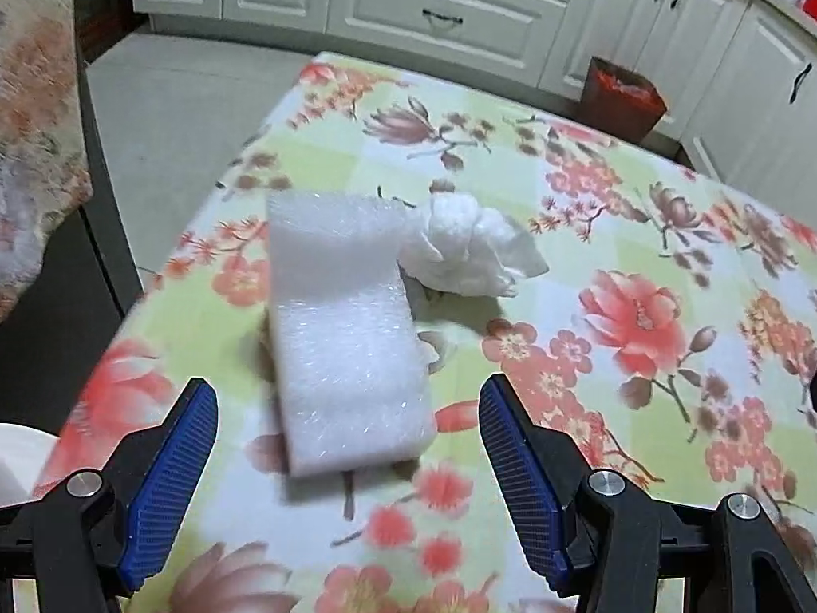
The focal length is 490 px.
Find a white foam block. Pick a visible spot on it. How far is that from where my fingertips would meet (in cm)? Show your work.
Where the fingertips would meet: at (353, 393), depth ≈ 13.1 cm
White foam block: at (353, 384), depth ≈ 16.9 cm
Ahead = object depth - fingertip depth = 16.9 - 13.1 = 3.8 cm
Right of the fingertips ≈ 0.0 cm
Down from the fingertips ≈ 0.7 cm
Total distance = sqrt(ahead^2 + right^2 + down^2) = sqrt(3.8^2 + 0.0^2 + 0.7^2) = 3.9 cm
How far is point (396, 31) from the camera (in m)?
1.476
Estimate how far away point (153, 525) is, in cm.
7.4
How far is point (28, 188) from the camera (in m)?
0.409
